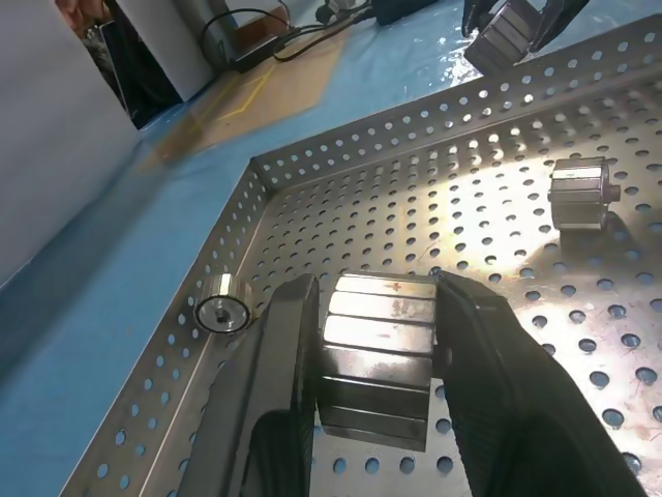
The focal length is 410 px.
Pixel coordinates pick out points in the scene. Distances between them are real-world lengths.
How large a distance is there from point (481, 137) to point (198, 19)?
0.890 metres

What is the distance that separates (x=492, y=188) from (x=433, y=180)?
0.047 metres

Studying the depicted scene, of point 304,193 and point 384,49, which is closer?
point 304,193

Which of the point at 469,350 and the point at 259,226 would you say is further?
the point at 259,226

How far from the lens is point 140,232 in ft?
1.545

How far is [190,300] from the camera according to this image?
0.266 m

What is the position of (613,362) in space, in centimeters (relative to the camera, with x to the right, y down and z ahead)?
(10.8, 4.4, 15.3)

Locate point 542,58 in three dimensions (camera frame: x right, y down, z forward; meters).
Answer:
(0.146, -0.132, 0.279)

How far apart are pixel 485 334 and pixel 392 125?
0.285 m

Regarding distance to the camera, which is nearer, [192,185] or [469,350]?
[469,350]

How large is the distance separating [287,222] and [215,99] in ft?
1.956

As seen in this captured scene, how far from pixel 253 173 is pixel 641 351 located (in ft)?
1.022

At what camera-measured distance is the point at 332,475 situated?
169 mm

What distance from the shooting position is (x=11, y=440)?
285 mm

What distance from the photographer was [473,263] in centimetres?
22.1

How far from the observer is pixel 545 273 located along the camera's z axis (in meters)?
0.196

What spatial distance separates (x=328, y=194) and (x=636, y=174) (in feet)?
0.685

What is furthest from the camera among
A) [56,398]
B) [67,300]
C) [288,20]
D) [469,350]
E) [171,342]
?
[288,20]

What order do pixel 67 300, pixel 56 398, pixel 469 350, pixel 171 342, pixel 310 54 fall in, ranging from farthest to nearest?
1. pixel 310 54
2. pixel 67 300
3. pixel 56 398
4. pixel 171 342
5. pixel 469 350

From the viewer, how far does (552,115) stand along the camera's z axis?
283mm

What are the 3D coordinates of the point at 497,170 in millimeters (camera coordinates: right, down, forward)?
(109, -52, 269)

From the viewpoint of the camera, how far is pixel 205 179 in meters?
0.508

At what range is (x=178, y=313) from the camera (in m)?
0.255
